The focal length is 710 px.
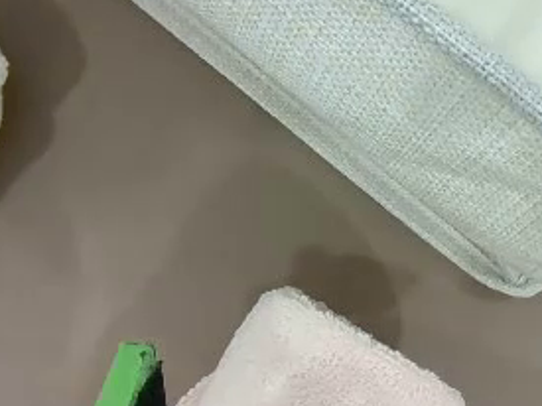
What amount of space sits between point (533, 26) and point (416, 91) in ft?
0.432

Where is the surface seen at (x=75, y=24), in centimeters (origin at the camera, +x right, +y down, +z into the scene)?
(-7.3, -6.4, 25.2)

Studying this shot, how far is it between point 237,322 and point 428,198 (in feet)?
0.266

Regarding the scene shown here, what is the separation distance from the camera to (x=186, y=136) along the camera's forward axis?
25.1 cm

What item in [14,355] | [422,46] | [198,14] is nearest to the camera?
[422,46]

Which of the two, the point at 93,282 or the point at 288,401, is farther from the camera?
the point at 93,282

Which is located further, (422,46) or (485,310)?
(485,310)

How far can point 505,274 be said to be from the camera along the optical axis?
0.239m

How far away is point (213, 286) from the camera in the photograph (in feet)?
0.818

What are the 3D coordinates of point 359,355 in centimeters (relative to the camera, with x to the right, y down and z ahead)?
(2.4, 4.2, 19.3)

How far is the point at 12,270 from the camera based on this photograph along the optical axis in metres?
0.247

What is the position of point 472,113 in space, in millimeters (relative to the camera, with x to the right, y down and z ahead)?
(42, -19, 145)

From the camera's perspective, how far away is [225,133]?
0.252 metres

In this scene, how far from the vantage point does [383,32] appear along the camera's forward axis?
0.141 meters

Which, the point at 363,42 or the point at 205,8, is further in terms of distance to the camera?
the point at 205,8

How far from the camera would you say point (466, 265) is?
0.813ft

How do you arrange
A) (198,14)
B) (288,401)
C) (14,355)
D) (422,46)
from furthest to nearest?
(14,355) > (198,14) > (288,401) > (422,46)

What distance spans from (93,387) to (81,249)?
49mm

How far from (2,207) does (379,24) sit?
0.166 meters

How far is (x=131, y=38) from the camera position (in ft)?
0.828

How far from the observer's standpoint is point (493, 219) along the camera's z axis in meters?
0.185

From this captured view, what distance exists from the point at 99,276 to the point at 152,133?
54 mm

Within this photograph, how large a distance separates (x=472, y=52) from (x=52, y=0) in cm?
17.9
